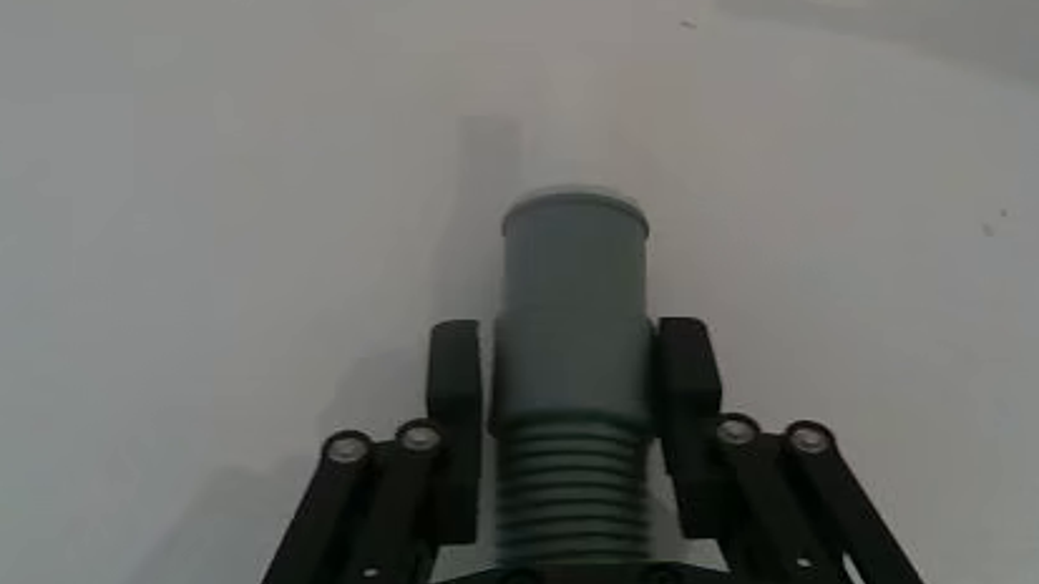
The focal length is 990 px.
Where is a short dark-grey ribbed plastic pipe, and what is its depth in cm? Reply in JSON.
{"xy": [572, 414], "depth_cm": 15.3}
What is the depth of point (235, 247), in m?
0.203
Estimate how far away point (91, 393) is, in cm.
18.7
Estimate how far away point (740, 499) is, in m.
0.138
